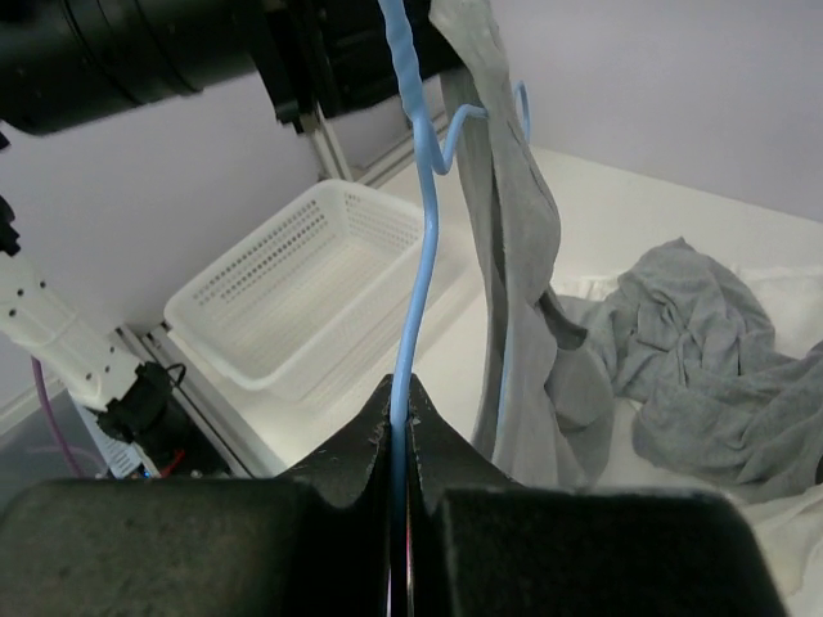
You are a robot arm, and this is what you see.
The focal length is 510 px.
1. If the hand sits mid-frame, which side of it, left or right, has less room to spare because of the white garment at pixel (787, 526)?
right
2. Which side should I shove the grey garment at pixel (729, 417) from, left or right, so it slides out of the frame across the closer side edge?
left
